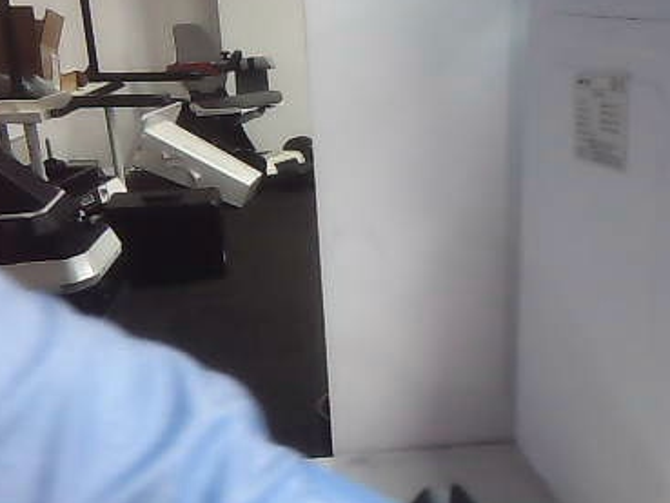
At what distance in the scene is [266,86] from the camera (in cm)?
373.8

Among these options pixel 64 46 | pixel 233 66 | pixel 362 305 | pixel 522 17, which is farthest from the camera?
pixel 233 66

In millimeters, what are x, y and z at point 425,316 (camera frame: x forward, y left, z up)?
(641, -71, -51)

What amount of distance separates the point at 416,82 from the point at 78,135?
3071mm

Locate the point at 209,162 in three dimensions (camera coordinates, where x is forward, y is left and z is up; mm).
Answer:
(3490, 503, 359)

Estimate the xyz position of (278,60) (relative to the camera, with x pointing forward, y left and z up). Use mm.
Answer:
(3761, 239, 835)

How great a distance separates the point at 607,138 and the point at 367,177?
20.5cm

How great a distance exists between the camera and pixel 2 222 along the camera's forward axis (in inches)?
95.36

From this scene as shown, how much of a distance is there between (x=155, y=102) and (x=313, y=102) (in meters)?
2.783

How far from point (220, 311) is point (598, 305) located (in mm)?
2320

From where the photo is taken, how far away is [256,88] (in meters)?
3.671

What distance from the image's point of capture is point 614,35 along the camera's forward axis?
42.8 centimetres

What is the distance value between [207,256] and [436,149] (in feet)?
8.415

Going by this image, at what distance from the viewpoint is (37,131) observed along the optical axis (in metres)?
2.809

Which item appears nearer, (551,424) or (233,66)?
(551,424)

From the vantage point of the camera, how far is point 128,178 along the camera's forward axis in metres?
3.462

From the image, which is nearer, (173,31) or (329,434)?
(329,434)

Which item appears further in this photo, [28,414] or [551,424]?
[551,424]

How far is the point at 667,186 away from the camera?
38.4 centimetres

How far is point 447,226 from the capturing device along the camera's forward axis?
61.7cm

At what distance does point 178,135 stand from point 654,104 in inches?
130.16

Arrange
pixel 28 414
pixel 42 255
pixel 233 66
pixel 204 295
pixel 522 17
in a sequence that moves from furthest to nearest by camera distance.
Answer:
pixel 233 66, pixel 204 295, pixel 42 255, pixel 522 17, pixel 28 414

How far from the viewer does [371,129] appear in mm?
596
